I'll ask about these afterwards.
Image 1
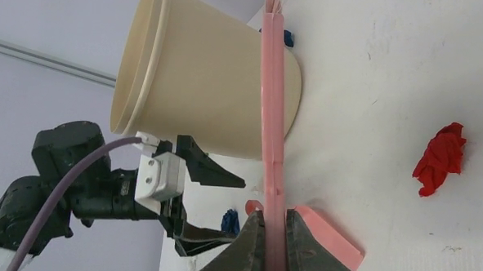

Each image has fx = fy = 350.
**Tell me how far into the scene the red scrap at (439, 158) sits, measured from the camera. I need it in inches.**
12.5

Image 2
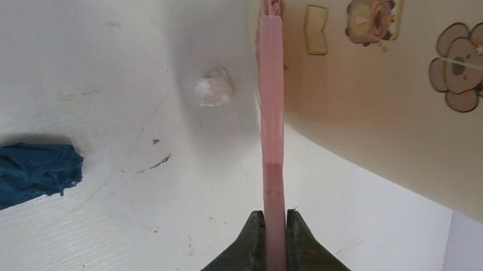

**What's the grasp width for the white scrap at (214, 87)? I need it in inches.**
1.1

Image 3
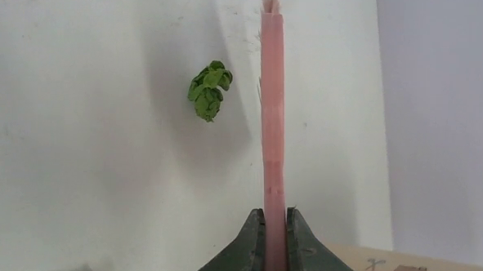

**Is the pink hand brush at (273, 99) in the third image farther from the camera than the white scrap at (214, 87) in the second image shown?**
no

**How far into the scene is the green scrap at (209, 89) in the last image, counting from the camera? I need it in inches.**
9.8

